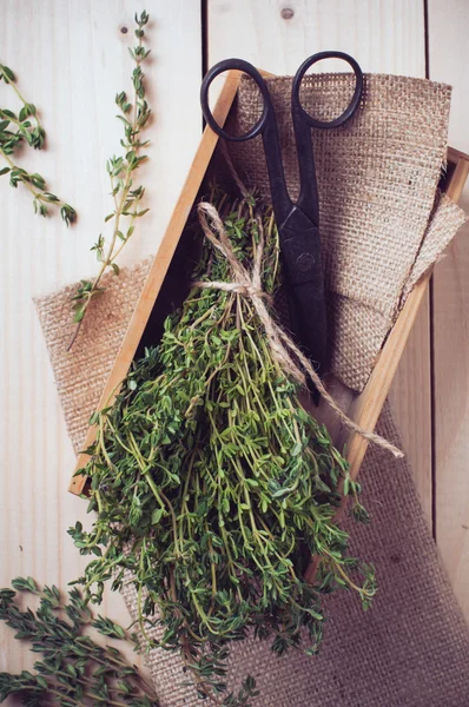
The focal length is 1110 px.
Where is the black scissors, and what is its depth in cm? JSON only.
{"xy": [288, 210], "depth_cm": 55.0}
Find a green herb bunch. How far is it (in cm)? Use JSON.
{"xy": [120, 180], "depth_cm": 64.0}
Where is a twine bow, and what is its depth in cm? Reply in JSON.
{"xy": [270, 326], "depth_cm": 53.4}
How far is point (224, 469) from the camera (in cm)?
53.0
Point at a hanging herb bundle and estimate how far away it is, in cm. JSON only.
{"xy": [218, 478], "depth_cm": 51.1}
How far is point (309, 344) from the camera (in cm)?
57.3
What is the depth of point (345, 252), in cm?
57.7
